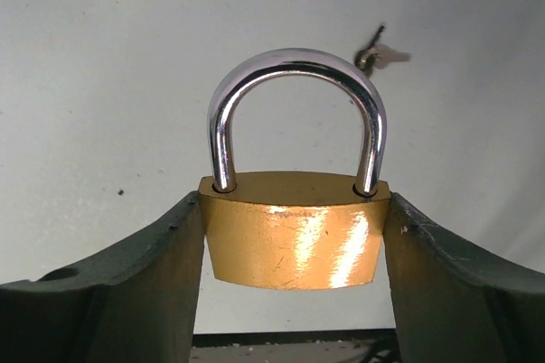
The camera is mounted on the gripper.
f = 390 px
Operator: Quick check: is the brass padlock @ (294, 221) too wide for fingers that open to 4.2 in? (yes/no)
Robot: no
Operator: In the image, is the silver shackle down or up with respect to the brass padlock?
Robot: up
